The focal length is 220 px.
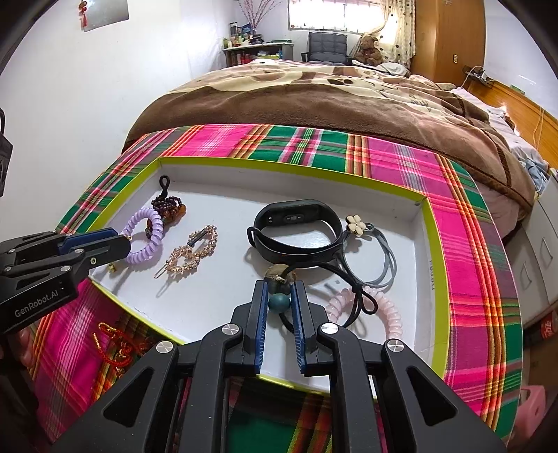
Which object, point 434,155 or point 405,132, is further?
point 405,132

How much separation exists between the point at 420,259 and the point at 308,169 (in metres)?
0.117

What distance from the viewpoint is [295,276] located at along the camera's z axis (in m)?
0.137

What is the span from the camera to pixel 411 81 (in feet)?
2.670

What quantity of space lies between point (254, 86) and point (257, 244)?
746 mm

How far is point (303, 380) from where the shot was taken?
100mm

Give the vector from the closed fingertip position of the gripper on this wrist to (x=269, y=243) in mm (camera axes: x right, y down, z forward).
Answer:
(-6, -30, 12)

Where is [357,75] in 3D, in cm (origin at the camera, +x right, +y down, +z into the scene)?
(44.9, -89.0, 90.0)

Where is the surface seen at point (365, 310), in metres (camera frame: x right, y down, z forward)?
(0.055, 0.048, 0.119)

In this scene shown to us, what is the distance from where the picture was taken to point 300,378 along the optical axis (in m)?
0.101

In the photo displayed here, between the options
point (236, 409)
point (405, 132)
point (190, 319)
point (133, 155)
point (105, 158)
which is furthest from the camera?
point (105, 158)

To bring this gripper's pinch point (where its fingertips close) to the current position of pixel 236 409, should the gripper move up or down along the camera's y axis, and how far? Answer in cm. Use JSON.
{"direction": "down", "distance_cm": 6.4}

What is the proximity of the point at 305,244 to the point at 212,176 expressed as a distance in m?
0.118

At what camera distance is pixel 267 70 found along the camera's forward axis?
2.865ft

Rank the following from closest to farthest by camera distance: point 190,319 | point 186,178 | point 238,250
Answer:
point 190,319 < point 238,250 < point 186,178

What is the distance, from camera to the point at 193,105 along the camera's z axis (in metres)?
0.599

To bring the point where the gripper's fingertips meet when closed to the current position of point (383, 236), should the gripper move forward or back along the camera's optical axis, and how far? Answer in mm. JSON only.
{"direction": "forward", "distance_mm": 27}

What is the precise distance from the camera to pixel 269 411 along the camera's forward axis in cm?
9.0

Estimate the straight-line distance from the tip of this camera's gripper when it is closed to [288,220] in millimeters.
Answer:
59

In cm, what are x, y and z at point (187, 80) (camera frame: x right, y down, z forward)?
(-84.4, -143.5, 150.0)

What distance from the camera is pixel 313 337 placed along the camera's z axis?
74 mm

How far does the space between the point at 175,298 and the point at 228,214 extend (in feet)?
0.279

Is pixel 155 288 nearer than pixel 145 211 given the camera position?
Yes

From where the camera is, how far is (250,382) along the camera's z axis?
102mm

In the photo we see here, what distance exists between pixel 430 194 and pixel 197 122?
65.0cm

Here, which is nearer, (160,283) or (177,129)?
(160,283)

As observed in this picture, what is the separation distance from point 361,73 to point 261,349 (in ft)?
4.498
